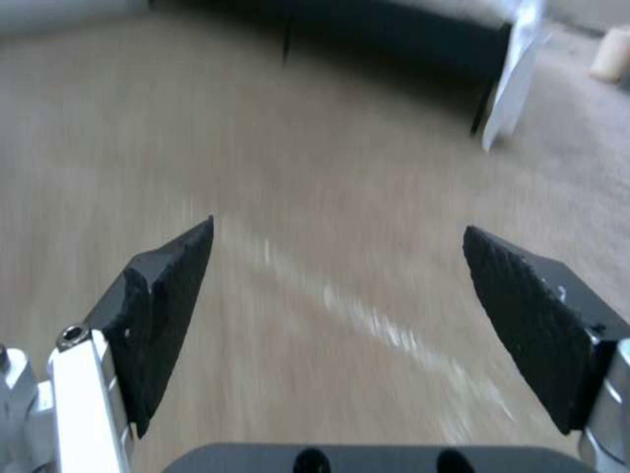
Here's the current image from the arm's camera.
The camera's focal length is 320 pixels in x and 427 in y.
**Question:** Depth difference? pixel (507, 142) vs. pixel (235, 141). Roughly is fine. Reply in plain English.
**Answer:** The depth of pixel (507, 142) minus the depth of pixel (235, 141) comes out to 0.3 metres.

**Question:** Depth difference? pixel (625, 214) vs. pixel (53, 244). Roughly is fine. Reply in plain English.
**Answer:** The depth of pixel (625, 214) minus the depth of pixel (53, 244) comes out to 0.4 metres.

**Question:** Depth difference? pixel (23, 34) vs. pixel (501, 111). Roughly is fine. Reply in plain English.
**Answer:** The depth of pixel (23, 34) minus the depth of pixel (501, 111) comes out to 0.2 metres.

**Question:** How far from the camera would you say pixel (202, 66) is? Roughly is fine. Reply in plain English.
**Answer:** The scene depth at pixel (202, 66) is 1.5 metres.

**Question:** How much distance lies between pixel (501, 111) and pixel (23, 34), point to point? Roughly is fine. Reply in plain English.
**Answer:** The Euclidean distance from pixel (501, 111) to pixel (23, 34) measures 2.1 metres.

